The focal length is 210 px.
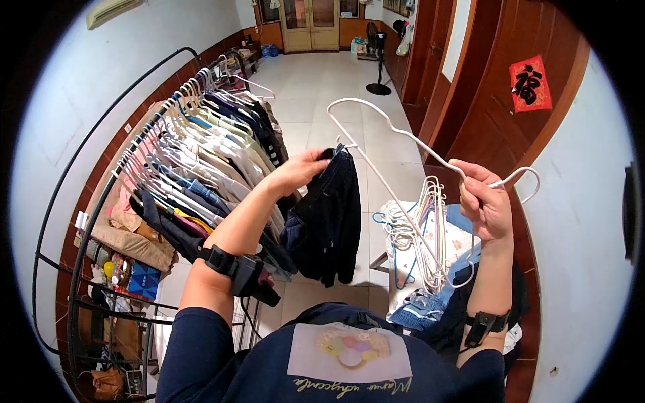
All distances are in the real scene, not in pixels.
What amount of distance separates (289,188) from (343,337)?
0.819ft

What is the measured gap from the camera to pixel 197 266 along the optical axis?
0.878 feet

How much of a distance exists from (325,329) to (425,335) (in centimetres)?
46.8

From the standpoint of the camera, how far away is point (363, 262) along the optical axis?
1484 mm

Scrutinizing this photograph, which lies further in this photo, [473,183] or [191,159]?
[191,159]

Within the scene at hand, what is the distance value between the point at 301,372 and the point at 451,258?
765 millimetres

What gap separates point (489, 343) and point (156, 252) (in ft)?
7.14

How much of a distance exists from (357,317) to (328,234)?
0.19 metres

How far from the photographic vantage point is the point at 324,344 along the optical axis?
221 millimetres

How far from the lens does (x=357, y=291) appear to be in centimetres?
139.9

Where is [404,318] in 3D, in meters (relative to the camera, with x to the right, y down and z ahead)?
(0.256, 0.331, 0.561)

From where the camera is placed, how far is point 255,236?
0.33 meters

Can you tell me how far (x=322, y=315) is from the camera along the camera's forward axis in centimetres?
39.3

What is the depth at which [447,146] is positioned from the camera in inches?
68.92

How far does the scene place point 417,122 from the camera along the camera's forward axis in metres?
1.99

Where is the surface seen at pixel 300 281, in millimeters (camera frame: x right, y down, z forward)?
(-173, 488, 1435)

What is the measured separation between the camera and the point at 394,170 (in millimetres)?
1968

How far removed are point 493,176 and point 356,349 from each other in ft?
0.98

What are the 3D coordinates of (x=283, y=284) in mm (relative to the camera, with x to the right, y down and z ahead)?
(-305, 537, 1478)
